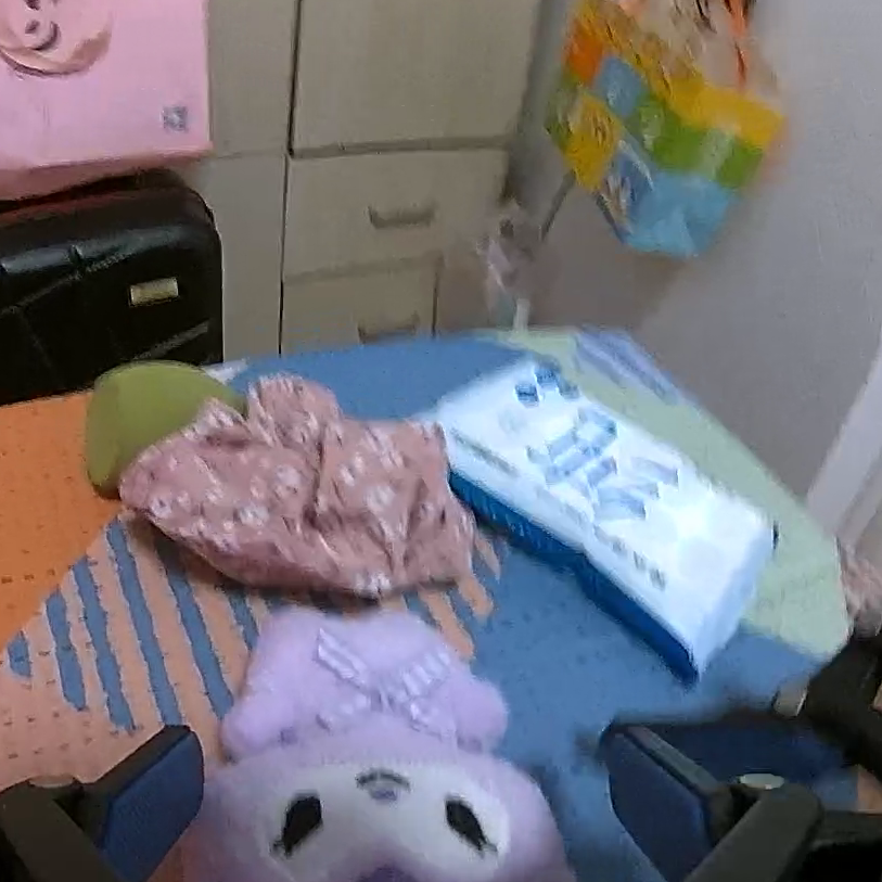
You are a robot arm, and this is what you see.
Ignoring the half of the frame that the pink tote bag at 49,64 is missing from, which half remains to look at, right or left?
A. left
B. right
A
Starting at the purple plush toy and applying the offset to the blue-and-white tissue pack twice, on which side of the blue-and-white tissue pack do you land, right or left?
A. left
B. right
B
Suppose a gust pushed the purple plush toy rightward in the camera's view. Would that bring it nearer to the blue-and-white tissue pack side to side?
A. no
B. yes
B
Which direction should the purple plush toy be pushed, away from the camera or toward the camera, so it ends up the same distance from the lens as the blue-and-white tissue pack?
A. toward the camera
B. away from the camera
B
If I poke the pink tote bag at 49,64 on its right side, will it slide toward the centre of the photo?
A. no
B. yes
A
